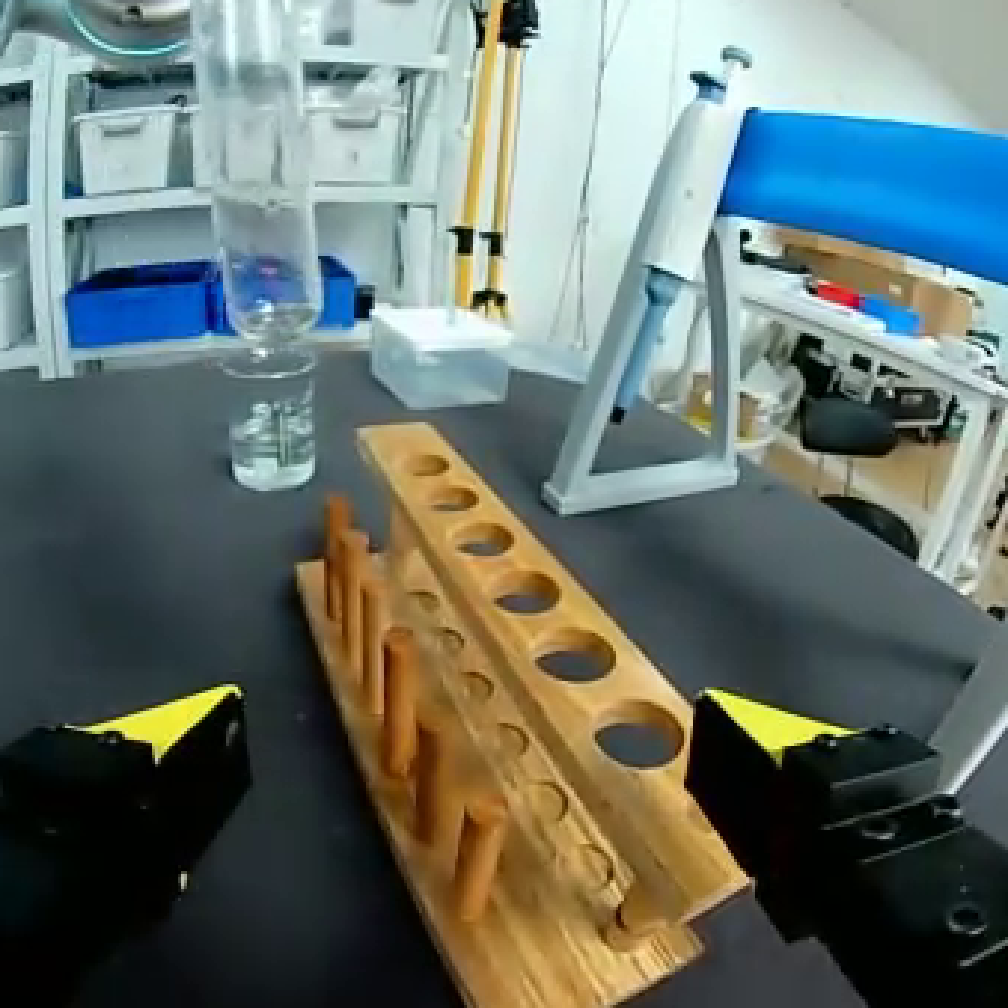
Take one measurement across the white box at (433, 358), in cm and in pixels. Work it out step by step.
True span ≈ 13.7 cm
Edges: (370, 358), (509, 358)
Apparent span = 509 - 370 = 139 px
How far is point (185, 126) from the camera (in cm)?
138.1
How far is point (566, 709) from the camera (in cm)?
14.1
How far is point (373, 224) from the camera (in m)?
2.215
